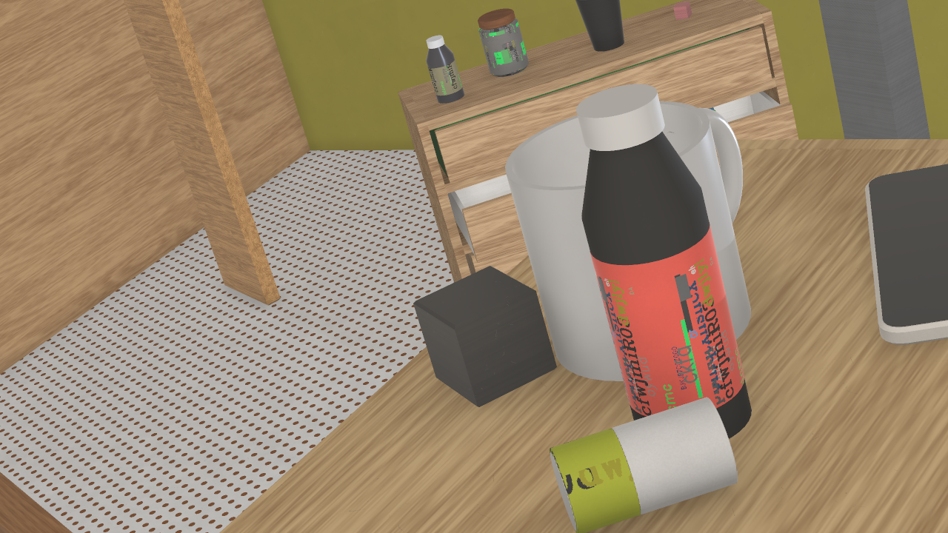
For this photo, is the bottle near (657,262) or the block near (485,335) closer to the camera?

the bottle

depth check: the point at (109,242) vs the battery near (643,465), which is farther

the point at (109,242)

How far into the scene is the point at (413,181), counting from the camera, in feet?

approximately 15.2 feet

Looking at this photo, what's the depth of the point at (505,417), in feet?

approximately 2.4 feet

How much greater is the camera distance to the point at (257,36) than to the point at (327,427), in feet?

approximately 4.4 feet

